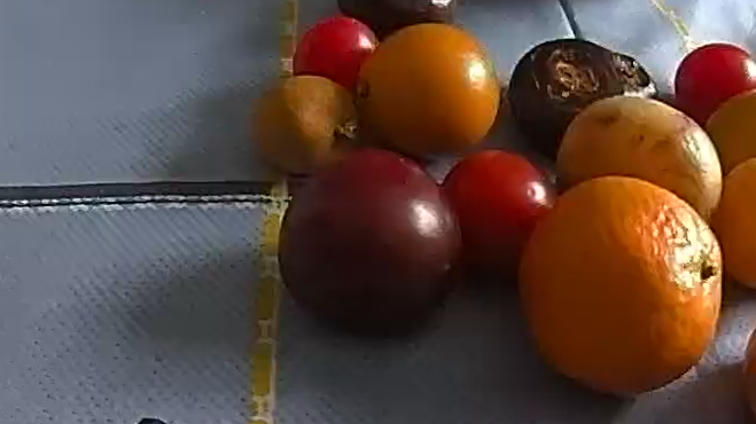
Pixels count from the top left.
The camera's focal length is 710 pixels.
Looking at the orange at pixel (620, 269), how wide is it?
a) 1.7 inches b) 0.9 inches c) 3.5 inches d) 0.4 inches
a) 1.7 inches
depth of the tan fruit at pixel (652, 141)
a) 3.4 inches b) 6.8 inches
b) 6.8 inches
